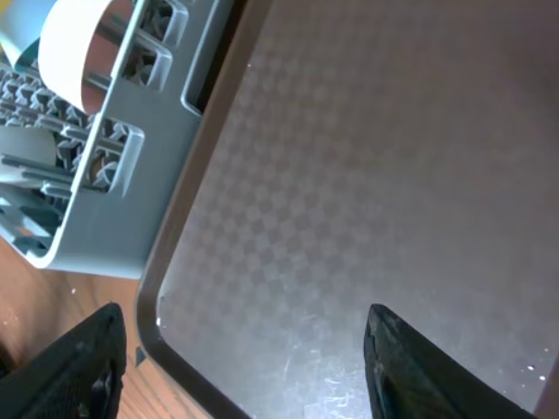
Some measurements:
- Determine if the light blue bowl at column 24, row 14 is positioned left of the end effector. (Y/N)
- Y
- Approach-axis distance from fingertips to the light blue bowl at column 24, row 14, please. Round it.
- 38cm
